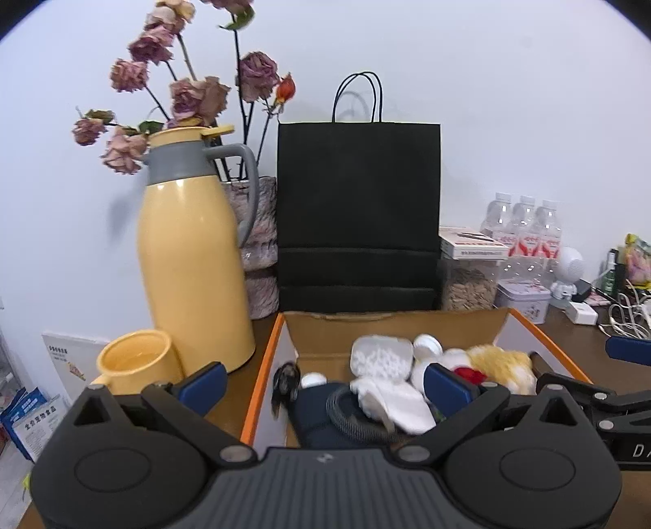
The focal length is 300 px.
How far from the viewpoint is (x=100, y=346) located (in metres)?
0.707

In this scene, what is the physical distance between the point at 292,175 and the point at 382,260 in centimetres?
19.3

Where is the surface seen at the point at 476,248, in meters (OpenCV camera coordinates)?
(0.218, -0.067, 0.397)

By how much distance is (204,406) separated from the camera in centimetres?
11.3

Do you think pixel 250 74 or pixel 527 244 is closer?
pixel 250 74

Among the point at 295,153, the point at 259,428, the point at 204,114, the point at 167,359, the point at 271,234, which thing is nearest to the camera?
the point at 259,428

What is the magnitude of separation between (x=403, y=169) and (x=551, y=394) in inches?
15.92

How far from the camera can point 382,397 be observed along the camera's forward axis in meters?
0.259

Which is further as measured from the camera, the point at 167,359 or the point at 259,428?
the point at 167,359

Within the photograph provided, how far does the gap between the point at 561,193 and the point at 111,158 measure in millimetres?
832

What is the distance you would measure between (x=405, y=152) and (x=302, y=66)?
10.64 inches

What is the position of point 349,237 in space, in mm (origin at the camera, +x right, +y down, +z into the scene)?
(35, -87, 461)

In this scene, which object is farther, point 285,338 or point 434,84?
point 434,84

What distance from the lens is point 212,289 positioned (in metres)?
0.339

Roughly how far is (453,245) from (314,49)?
43.7 cm

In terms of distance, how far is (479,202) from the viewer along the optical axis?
0.525 m

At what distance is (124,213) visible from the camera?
568mm

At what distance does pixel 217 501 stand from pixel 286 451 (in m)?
0.021

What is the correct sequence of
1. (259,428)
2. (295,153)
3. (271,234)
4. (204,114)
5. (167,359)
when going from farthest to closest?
(271,234) > (295,153) > (204,114) > (167,359) > (259,428)

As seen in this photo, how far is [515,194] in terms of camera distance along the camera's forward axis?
508mm

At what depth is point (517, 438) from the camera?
0.188ft

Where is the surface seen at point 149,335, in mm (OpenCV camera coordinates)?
(-218, 51, 325)

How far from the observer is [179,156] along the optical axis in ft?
0.952
